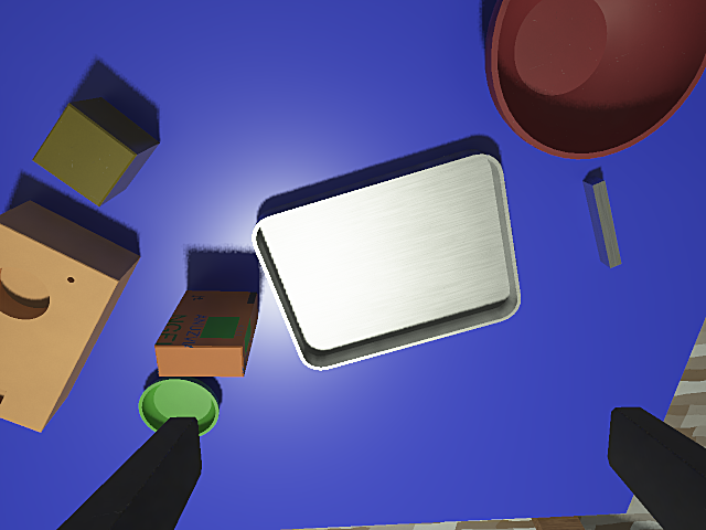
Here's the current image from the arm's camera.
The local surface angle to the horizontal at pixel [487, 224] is 0 deg.
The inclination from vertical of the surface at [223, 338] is 0 deg.
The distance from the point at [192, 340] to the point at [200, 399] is 12.0 centimetres.
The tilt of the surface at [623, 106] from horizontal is 58 deg.
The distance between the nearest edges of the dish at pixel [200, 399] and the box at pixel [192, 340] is 4.9 centimetres.
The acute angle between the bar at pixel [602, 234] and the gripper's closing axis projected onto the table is 67 deg.
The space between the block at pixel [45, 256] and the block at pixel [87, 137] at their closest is 4.1 centimetres.
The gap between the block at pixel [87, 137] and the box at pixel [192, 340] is 8.2 centimetres.
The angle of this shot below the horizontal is 65 deg.
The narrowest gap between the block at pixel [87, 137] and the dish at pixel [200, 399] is 14.8 centimetres.
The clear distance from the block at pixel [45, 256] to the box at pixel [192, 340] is 3.8 centimetres.
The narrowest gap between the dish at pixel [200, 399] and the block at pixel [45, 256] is 4.9 centimetres.
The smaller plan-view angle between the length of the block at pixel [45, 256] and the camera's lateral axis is 56 deg.
